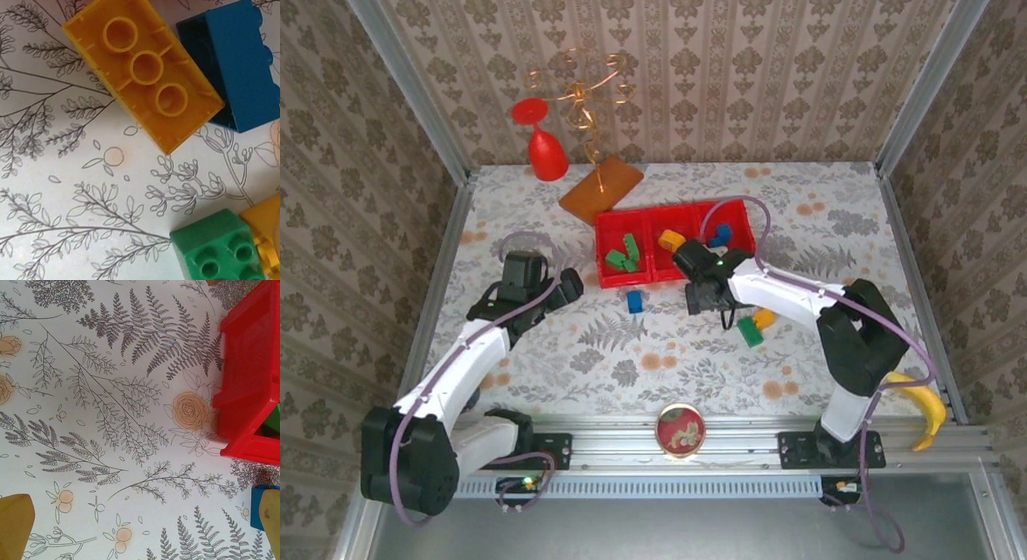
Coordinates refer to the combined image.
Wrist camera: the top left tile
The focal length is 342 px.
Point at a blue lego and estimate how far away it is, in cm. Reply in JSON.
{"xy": [235, 65], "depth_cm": 12.6}
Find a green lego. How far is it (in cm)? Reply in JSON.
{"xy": [222, 266], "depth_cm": 14.5}
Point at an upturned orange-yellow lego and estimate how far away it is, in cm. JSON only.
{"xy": [141, 73], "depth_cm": 13.3}
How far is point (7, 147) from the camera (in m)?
0.145
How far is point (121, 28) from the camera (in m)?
0.130
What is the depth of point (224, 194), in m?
0.164
